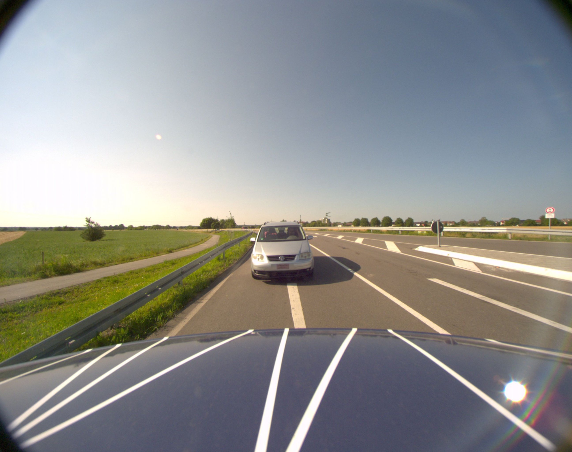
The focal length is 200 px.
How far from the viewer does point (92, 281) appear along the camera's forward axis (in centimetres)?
941

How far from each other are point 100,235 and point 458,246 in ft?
247

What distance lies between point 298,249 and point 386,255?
19.0ft

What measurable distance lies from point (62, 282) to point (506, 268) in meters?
17.4

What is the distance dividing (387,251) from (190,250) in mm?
23443

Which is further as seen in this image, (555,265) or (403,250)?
(403,250)

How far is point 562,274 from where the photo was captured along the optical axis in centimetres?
506

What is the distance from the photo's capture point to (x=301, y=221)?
6140cm

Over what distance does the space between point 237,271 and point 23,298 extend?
23.4ft

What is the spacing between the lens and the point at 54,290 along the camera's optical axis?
7841mm

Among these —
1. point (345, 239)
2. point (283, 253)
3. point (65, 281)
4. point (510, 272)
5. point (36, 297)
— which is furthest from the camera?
point (345, 239)

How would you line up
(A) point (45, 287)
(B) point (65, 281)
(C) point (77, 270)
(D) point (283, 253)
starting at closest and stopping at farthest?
(D) point (283, 253), (A) point (45, 287), (B) point (65, 281), (C) point (77, 270)

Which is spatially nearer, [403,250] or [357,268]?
[357,268]

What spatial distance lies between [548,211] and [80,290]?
3583 centimetres

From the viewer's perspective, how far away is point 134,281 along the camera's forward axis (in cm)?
947

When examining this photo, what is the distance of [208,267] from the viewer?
702 cm

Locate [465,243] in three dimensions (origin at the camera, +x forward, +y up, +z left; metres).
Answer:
(12.17, -0.95, -10.82)

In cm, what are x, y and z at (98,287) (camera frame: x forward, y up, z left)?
(820, -241, 772)

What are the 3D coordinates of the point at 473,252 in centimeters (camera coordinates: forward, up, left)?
(846, -100, -783)

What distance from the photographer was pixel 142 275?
10679 millimetres

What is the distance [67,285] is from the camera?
867cm

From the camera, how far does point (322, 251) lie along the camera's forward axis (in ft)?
37.7

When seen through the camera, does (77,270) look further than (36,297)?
Yes
